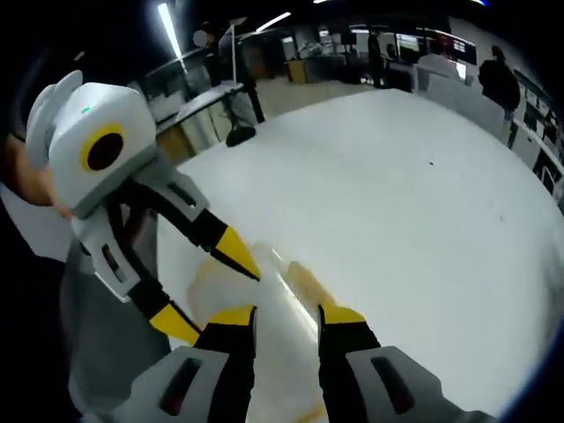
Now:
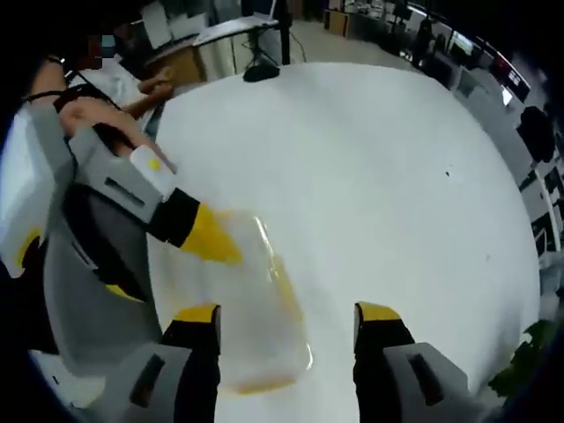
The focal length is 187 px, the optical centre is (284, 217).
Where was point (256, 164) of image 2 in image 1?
[254, 212]
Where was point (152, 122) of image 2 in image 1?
hidden
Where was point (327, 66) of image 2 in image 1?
[298, 112]
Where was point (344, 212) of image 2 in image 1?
[347, 231]
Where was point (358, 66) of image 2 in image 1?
[325, 103]
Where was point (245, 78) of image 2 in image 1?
[228, 144]
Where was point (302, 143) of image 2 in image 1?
[292, 183]
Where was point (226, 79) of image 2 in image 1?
[211, 148]
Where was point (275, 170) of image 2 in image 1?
[273, 213]
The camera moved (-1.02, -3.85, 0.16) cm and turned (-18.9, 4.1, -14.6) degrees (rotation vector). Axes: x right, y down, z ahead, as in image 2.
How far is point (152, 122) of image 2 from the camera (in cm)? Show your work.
In image 1: hidden, so can't triangulate
Depth by eye ≈ 54.0 cm
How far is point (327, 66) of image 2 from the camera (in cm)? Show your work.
In image 1: (298, 112)
Lens distortion: too large to triangulate
Depth by eye ≈ 43.8 cm
